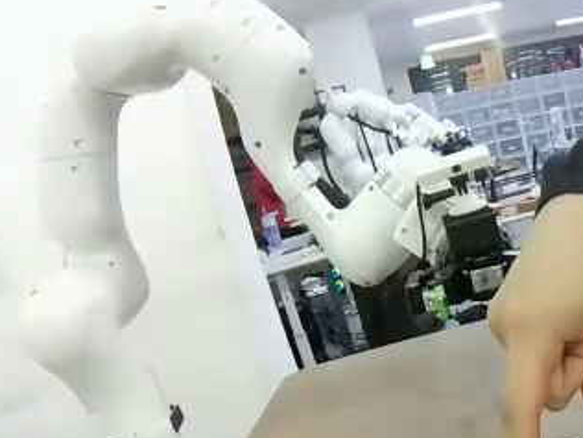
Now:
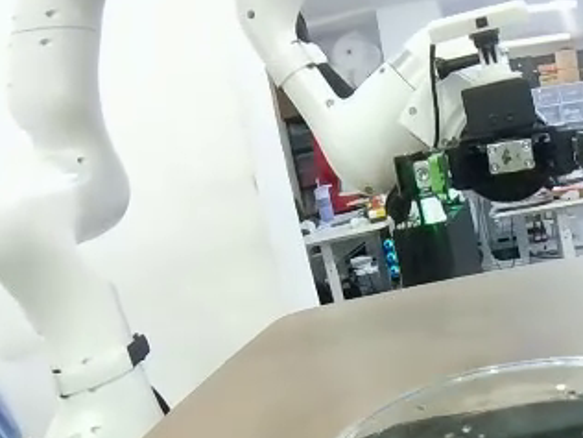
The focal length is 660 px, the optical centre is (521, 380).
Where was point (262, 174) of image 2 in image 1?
[228, 223]
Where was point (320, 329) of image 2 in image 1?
[326, 391]
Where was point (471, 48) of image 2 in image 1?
[448, 185]
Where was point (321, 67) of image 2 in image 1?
[318, 183]
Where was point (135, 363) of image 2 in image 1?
[176, 431]
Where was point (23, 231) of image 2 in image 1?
[78, 336]
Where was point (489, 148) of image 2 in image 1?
[468, 274]
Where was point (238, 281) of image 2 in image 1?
[214, 324]
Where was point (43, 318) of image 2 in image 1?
[97, 403]
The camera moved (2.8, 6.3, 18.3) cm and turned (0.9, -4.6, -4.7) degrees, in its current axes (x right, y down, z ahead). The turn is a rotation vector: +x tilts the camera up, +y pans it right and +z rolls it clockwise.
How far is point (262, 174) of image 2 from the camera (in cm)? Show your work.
Same point in image 1: (228, 223)
Lens distortion: too large to triangulate
Depth by eye ≈ 156.8 cm
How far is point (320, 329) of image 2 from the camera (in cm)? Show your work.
Same point in image 1: (326, 391)
Lens distortion: too large to triangulate
Depth by eye ≈ 68.9 cm
